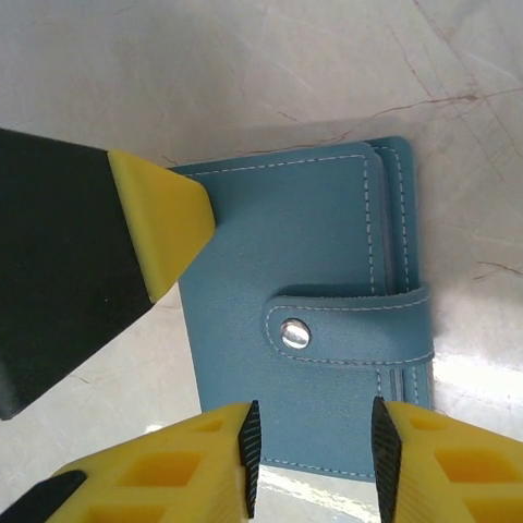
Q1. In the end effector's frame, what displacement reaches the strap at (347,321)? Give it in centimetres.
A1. 0.9 cm to the right, then 0.5 cm up, then 3.3 cm forward

